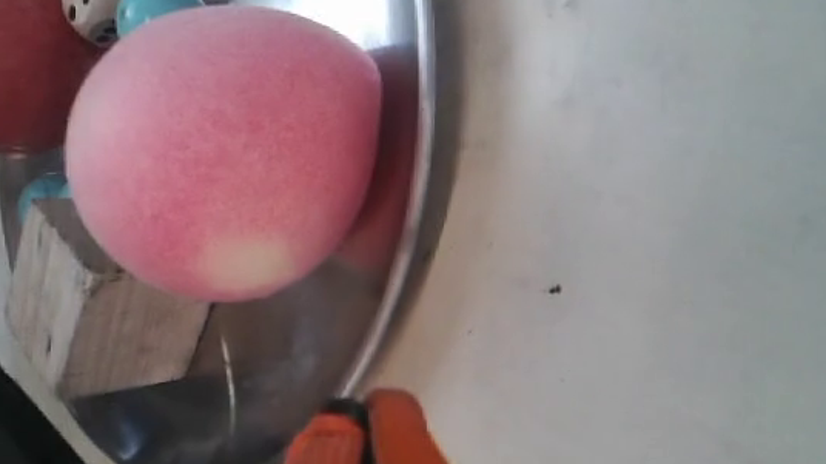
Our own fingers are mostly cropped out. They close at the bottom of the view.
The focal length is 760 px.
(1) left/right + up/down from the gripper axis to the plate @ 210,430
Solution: left by 5.7 centimetres and down by 8.7 centimetres
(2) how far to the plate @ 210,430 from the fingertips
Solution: 17.4 centimetres
